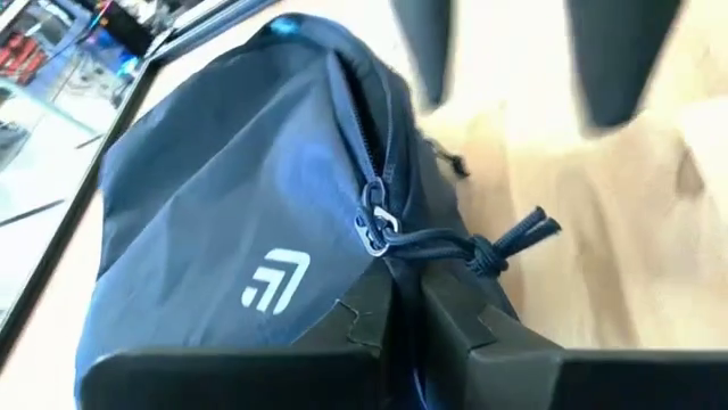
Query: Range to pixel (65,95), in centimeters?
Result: 341.9 cm
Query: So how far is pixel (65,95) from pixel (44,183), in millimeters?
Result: 856 mm
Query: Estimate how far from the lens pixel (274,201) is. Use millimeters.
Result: 187 mm
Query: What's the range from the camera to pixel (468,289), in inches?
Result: 3.2 in
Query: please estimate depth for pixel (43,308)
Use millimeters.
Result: 463 mm
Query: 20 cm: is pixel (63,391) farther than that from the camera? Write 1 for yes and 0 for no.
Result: 1
